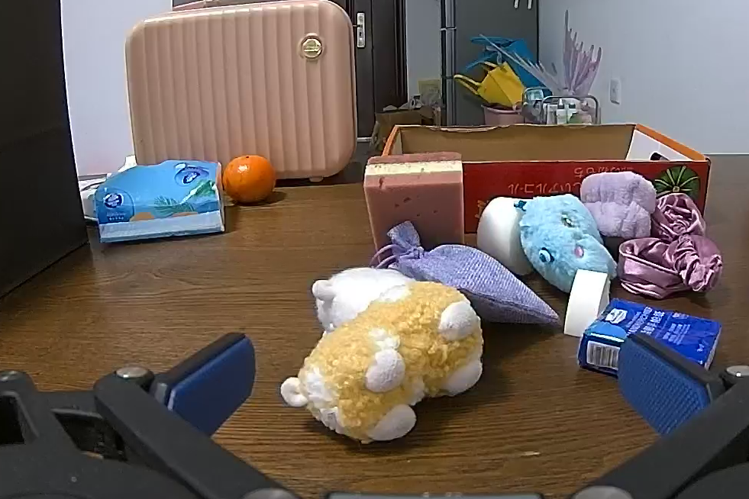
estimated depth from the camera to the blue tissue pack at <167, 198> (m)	0.518
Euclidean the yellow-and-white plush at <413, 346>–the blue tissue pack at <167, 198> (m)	0.363
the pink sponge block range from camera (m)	0.398
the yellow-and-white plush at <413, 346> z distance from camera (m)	0.268
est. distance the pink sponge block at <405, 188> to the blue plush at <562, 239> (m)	0.115
